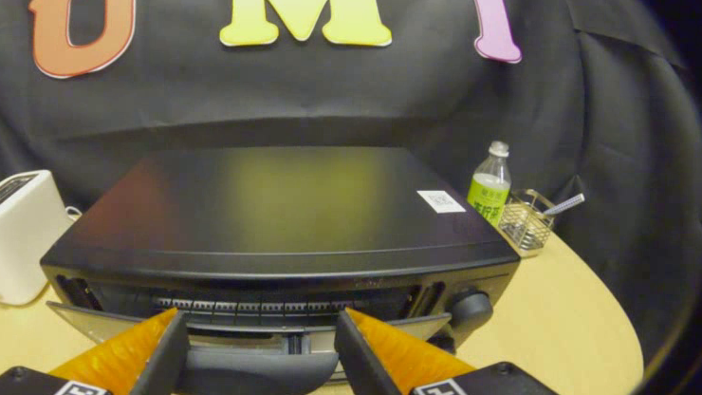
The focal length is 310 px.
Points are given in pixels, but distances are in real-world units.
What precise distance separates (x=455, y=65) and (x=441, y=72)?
4.6cm

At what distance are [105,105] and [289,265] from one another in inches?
21.79

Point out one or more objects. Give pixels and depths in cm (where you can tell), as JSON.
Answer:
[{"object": "white toaster", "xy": [3, 233], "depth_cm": 19.3}, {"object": "control knob", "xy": [469, 304], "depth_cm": 18.4}, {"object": "green-labelled bottle", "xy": [489, 186], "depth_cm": 40.8}, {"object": "black toaster oven", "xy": [275, 210], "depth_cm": 20.5}, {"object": "small wire basket", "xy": [526, 224]}, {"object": "wooden table", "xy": [558, 329]}]

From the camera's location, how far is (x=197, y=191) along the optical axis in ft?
0.72

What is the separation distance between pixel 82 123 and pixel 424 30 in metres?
0.74

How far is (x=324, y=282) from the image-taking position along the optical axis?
6.01 inches

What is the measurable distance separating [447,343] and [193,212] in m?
0.22

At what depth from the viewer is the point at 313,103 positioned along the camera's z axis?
549 millimetres

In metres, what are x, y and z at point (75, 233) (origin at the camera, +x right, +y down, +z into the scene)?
(-0.183, 0.027, 0.148)

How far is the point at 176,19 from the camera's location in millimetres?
420

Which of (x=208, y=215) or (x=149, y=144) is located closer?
(x=208, y=215)

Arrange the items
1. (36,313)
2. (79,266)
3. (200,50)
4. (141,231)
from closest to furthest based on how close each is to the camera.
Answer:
1. (79,266)
2. (141,231)
3. (36,313)
4. (200,50)

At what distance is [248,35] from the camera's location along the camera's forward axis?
18.71 inches

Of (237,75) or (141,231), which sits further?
(237,75)

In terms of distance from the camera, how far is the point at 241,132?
525 mm

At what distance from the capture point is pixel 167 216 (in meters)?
0.18

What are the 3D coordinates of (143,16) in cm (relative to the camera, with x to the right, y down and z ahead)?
(-35.2, -40.8, 39.2)

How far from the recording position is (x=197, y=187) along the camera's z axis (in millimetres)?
225
